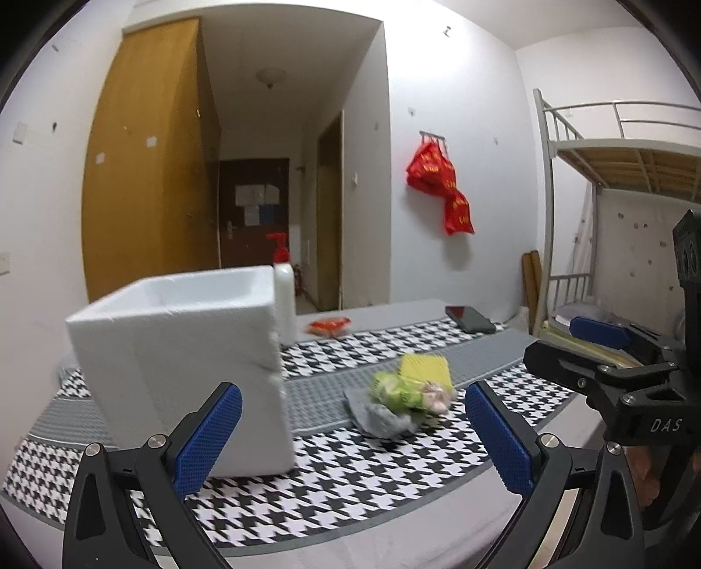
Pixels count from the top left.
* **the spot at 499,109 depth estimate:** 1.6 meters
* **range to the spot at 212,127:** 2.3 meters
* **estimated depth of the spot at 331,221:** 2.9 meters
